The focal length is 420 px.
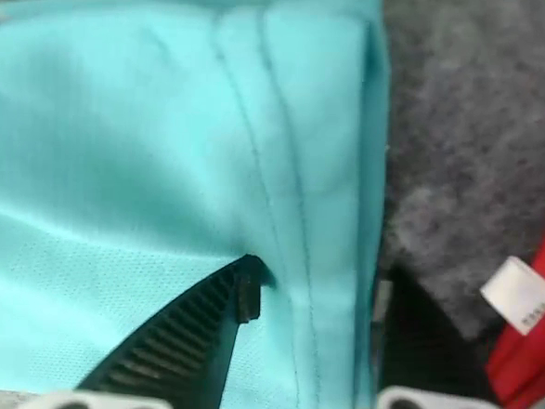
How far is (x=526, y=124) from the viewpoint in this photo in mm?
84

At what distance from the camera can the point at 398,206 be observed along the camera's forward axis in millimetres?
102

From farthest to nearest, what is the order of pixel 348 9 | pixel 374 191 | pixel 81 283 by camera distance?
1. pixel 81 283
2. pixel 374 191
3. pixel 348 9

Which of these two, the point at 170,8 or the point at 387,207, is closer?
the point at 170,8

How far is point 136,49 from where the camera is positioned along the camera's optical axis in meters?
0.08

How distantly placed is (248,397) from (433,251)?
82 mm

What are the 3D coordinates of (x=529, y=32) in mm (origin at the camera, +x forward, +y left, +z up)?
(73, -46, 31)

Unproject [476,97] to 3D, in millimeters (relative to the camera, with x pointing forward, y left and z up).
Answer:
(82, -40, 21)

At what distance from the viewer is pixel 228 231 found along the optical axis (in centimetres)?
11.0

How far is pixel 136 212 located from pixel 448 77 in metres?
0.08

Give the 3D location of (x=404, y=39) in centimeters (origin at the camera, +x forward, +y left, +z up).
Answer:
(7.6, -2.4, 3.0)

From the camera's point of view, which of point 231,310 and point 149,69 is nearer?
point 149,69

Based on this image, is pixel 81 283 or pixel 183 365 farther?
pixel 81 283

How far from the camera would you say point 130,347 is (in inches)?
3.53

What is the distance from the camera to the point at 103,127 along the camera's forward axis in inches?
3.77

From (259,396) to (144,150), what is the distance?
0.307 feet

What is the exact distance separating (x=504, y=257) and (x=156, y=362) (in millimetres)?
89

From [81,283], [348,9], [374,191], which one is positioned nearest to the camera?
[348,9]

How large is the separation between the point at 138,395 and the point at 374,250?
6.2 cm

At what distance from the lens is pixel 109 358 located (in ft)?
0.28

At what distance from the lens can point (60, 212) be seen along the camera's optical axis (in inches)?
4.30

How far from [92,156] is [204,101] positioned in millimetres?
33

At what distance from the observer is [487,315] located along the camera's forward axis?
0.408 feet
